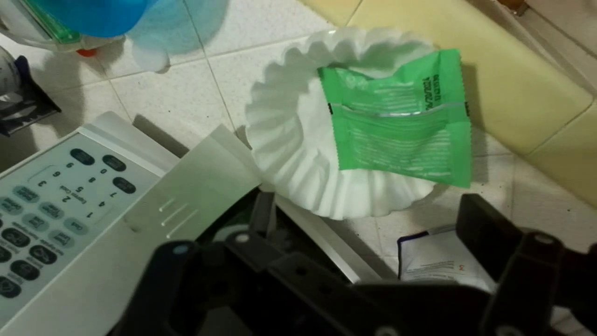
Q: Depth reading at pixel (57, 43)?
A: Approximately 25.5 cm.
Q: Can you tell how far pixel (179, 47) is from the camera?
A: Approximately 27.4 cm.
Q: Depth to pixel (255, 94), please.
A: Approximately 22.5 cm.
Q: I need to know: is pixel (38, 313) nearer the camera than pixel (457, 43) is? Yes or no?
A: Yes.
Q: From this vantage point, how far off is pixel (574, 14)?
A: Approximately 65.8 cm.
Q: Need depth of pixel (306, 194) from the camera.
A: Approximately 25.8 cm.
